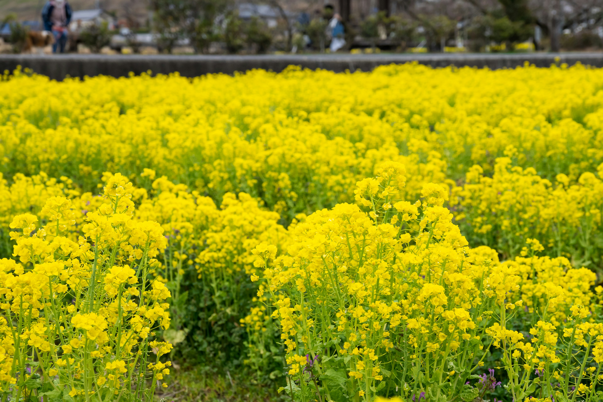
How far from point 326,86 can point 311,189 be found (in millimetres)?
5643

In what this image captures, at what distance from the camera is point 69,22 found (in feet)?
58.1

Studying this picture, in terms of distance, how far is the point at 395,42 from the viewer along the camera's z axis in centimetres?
2209

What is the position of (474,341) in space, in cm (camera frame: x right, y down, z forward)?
(74, 60, 247)

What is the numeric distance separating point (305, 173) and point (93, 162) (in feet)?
7.56

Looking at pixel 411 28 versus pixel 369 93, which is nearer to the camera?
pixel 369 93

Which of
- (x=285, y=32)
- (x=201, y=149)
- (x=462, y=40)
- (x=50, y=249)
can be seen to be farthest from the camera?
(x=462, y=40)

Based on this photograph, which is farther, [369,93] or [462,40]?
[462,40]

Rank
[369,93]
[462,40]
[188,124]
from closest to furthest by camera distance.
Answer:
[188,124]
[369,93]
[462,40]

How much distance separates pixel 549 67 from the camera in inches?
554

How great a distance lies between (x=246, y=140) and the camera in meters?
6.42

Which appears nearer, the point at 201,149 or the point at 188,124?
the point at 201,149

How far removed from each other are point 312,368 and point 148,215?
5.82 ft

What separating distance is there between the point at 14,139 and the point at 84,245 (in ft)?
15.1

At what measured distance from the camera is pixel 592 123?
5.93 m

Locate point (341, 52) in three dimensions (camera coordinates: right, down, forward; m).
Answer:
(1.51, -5.53, 21.58)

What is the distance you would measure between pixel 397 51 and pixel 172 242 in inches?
782

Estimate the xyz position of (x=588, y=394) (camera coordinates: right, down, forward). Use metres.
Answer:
(1.33, 0.90, 2.68)

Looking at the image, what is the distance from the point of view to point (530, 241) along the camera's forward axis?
3.33 metres

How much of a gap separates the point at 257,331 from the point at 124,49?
90.3 feet

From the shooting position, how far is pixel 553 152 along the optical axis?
5.48 metres

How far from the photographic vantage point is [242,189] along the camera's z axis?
16.6 ft

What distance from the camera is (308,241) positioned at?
7.88 feet
